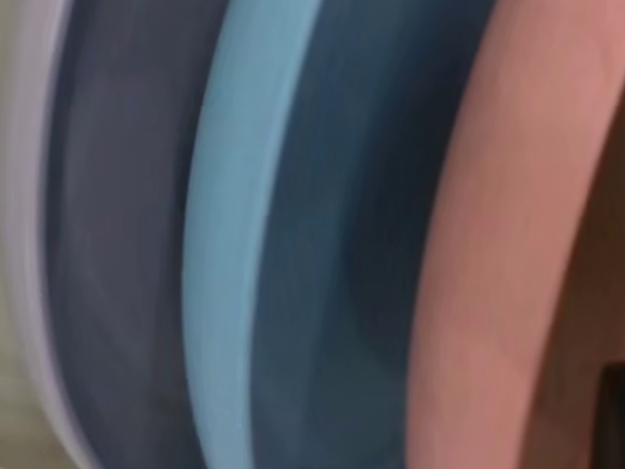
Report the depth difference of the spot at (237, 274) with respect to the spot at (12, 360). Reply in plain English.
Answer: -7 cm, approximately.
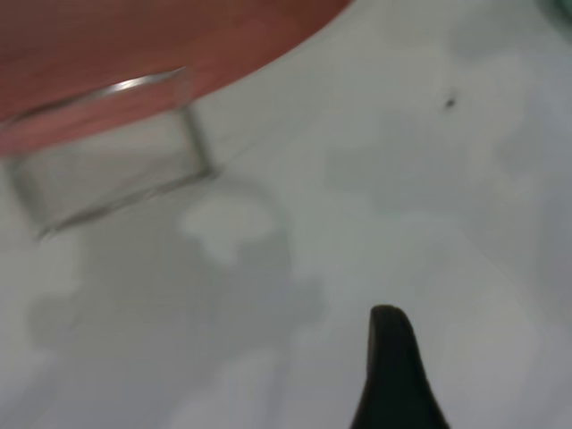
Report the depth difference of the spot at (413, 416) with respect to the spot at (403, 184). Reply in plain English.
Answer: -24 cm, approximately.
